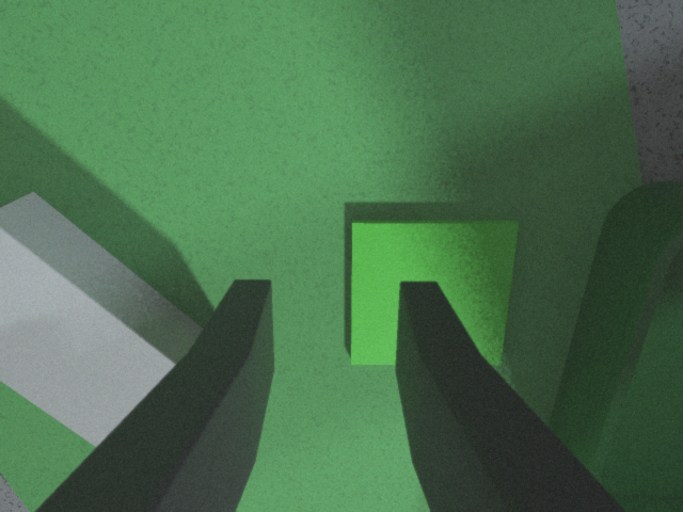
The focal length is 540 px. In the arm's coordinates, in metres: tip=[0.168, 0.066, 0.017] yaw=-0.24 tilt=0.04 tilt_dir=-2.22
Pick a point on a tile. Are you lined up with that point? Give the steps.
Tile: pixel (430, 255)
Spot straight below the gripper: (339, 223)
Error right in the image ≈ 0.030 m
Error up in the image ≈ -0.010 m
Image right, in the arm's axes = (cos(yaw), sin(yaw)) = (cos(-0.24), sin(-0.24)) = (0.971, -0.238)
Image up, in the arm's axes = (-sin(yaw), cos(yaw)) = (0.238, 0.971)
Move = error right · image right + error up · image up = 0.030 · (0.971, -0.238) + (-0.010) · (0.238, 0.971) = (0.027, -0.017) m
Target = tip + move = (0.168, 0.066) + (0.027, -0.017) = (0.195, 0.049) m
Distance to move = √(0.027² + (-0.017)²) = 0.032 m
Lined up (within 0.02 m)? 0.032 ≥ 0.02, so no
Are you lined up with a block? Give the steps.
Block: pixel (79, 322)
Spot straight below the gripper: (339, 223)
Error right in the image ≈ -0.080 m
Error up in the image ≈ -0.025 m
Image right, in the arm's axes = (cos(yaw), sin(yaw)) = (cos(-0.24), sin(-0.24)) = (0.971, -0.238)
Image up, in the arm's axes = (-sin(yaw), cos(yaw)) = (0.238, 0.971)
Move = error right · image right + error up · image up = -0.080 · (0.971, -0.238) + (-0.025) · (0.238, 0.971) = (-0.084, -0.005) m
Target = tip + move = (0.168, 0.066) + (-0.084, -0.005) = (0.084, 0.061) m
Distance to move = √((-0.084)² + (-0.005)²) = 0.084 m
Lined up (within 0.02 m)? 0.084 ≥ 0.02, so no
